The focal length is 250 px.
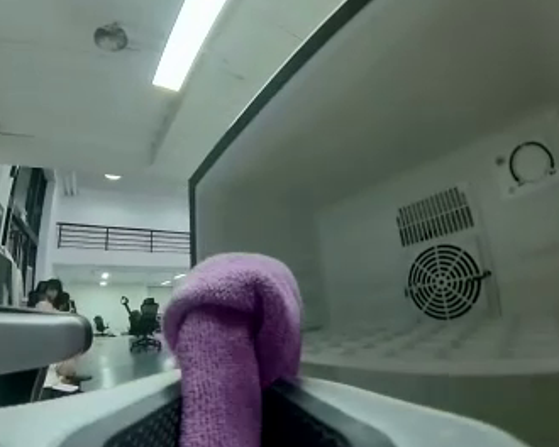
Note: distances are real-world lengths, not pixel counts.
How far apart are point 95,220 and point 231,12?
4.148m

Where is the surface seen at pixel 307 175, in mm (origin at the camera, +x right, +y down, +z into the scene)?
(34, -57, 305)

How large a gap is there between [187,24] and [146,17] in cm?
51.0

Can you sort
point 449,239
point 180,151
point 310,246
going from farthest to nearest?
point 180,151, point 310,246, point 449,239

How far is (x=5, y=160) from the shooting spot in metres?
1.702

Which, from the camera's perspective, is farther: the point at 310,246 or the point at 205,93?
the point at 205,93

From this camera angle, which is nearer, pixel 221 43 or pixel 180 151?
pixel 221 43

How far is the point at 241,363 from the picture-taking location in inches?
2.86

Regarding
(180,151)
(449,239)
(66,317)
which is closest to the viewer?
(66,317)

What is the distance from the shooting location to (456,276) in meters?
0.248

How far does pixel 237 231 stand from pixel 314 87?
19.6 cm

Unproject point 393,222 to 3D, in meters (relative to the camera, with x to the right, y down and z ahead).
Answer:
(0.146, -0.002, 0.322)

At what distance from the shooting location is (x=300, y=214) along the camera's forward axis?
395mm

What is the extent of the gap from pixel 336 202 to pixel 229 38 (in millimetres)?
1862

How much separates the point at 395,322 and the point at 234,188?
0.258m

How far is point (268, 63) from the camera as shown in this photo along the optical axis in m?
1.919

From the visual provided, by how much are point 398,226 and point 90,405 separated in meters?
0.338

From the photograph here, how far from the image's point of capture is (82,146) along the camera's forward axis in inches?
86.17

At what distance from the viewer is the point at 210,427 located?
0.195 feet

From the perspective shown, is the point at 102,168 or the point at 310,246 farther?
the point at 102,168

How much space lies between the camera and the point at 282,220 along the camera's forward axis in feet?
1.215

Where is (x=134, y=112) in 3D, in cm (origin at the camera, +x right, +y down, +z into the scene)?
(-131.2, -107.0, 206.5)

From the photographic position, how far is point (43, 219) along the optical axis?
365.8cm
